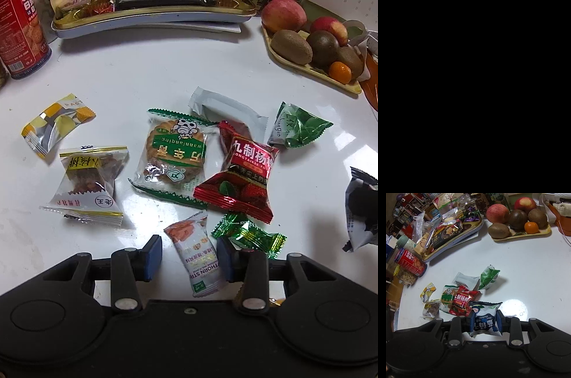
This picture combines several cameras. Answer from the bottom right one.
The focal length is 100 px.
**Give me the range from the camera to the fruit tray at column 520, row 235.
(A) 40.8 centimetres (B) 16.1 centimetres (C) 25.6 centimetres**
(C) 25.6 centimetres

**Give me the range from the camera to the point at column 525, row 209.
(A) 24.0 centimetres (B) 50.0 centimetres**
(A) 24.0 centimetres

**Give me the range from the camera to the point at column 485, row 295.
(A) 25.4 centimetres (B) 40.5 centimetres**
(A) 25.4 centimetres

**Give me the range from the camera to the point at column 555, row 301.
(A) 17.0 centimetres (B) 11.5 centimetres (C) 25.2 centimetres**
(A) 17.0 centimetres

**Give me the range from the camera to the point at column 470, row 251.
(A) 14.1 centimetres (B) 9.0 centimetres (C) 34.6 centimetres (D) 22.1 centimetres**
(C) 34.6 centimetres

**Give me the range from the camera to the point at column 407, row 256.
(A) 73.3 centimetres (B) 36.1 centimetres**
(B) 36.1 centimetres

